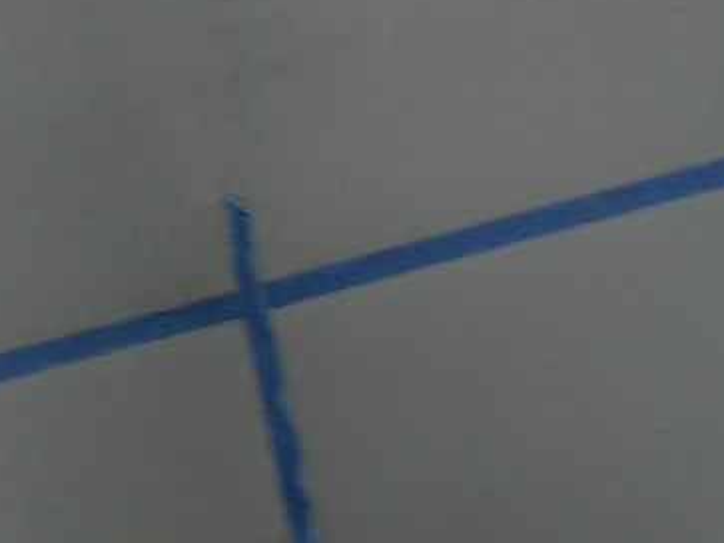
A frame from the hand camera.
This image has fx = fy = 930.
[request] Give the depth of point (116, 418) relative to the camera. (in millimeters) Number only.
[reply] 332
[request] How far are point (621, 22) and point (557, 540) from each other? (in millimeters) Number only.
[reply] 181
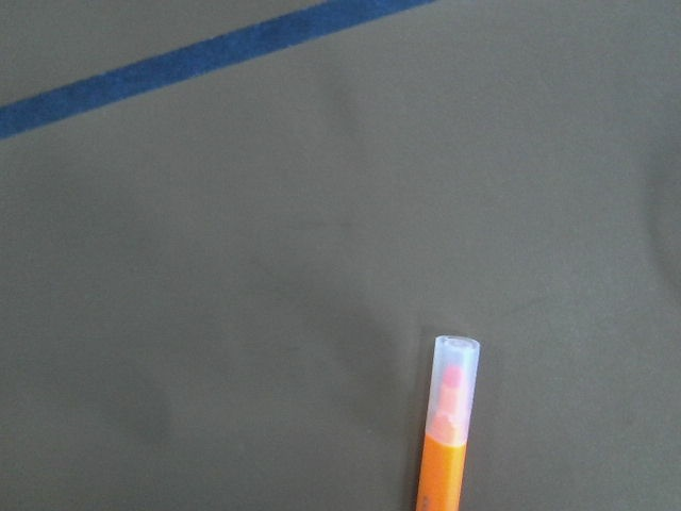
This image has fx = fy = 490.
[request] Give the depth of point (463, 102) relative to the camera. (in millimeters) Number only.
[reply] 171
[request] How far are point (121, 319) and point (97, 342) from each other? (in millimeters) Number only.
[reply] 13
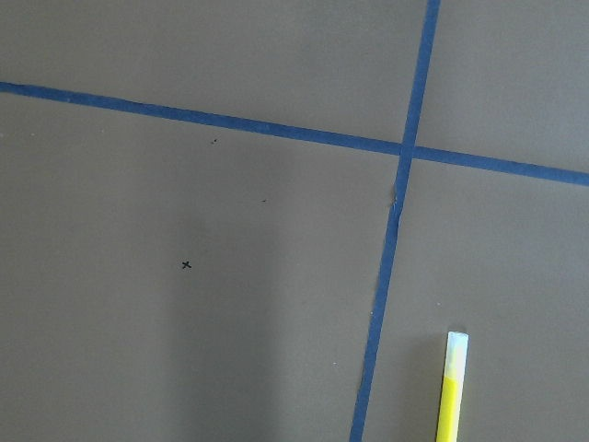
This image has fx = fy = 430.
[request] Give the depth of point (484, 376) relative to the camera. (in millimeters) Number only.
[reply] 352
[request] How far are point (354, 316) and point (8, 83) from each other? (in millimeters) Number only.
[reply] 356
